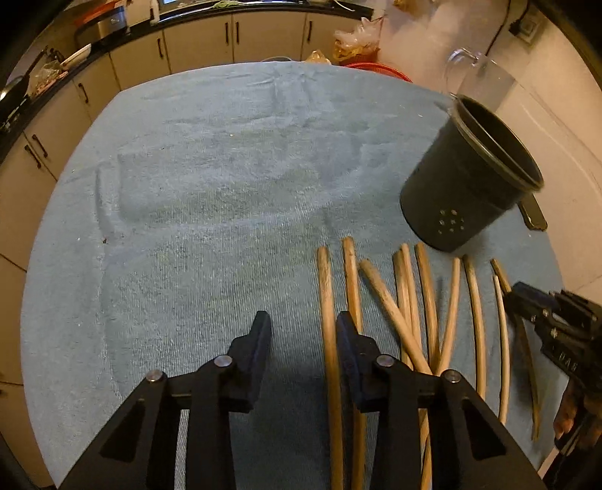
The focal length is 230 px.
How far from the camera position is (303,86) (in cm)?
24.0

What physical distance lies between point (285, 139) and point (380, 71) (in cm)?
72.7

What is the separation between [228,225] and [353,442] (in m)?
0.159

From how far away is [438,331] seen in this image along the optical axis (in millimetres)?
135

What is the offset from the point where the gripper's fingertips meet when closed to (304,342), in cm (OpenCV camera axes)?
(0.2, 1.2, -0.6)

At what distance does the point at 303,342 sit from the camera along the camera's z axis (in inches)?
4.91

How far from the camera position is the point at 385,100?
253 mm

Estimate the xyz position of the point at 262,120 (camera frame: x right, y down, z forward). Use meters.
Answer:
(-0.038, -0.138, 0.199)

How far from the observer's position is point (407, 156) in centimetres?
20.3

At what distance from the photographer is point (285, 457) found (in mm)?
95

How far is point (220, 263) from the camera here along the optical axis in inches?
5.41

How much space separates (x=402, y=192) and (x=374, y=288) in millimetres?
89

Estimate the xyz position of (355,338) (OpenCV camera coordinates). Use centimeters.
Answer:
(2.4, 3.5, 9.7)

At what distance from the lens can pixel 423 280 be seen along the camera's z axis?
0.481ft

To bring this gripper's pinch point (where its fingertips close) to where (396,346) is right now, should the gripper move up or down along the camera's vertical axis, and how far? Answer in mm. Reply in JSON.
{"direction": "down", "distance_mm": 20}

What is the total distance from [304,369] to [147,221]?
5.83 inches

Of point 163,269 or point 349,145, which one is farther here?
point 349,145

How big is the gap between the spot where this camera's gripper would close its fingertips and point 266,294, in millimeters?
25

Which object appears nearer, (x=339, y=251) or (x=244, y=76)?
(x=339, y=251)

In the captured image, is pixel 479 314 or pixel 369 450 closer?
pixel 369 450

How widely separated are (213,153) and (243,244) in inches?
3.70

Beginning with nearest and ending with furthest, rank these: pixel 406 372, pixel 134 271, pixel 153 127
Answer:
pixel 406 372
pixel 134 271
pixel 153 127

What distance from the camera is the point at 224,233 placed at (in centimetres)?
14.6

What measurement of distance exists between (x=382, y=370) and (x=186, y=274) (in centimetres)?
12.1

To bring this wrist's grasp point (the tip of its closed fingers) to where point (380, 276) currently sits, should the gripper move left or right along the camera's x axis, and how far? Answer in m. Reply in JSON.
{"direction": "right", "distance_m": 0.053}

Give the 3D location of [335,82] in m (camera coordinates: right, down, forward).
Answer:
(0.050, -0.251, 0.257)

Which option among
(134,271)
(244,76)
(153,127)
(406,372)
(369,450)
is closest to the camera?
(406,372)
